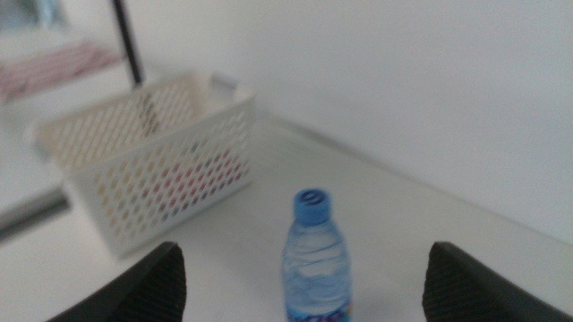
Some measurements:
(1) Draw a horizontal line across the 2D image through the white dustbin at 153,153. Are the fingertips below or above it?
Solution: below
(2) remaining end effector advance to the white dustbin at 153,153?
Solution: 362 millimeters
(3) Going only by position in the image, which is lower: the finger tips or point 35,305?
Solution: point 35,305
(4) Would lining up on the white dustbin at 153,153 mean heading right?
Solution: no
